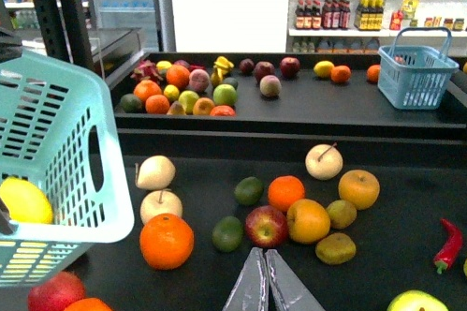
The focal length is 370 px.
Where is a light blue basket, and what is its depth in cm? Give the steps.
Location: (415, 73)
Opposite edges: (381, 68), (458, 68)
Size in the image = 458 - 381 = 77 px
Real size ≈ 24.8 cm
Depth = focal length * real size / size in the image = 370 * 24.8 / 77 = 119.2 cm
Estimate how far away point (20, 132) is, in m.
0.57
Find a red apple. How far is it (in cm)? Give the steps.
Location: (266, 225)
Opposite edges: (251, 211), (282, 242)
Size in the image = sqrt((282 - 251)^2 + (242 - 211)^2) = 44 px
Real size ≈ 8.1 cm
Depth = focal length * real size / size in the image = 370 * 8.1 / 44 = 68.1 cm
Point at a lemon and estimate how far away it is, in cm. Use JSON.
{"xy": [27, 202], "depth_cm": 50.4}
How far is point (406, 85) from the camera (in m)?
1.21
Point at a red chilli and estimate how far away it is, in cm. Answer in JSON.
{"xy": [445, 258], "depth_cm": 64.1}
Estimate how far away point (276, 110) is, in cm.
126.2
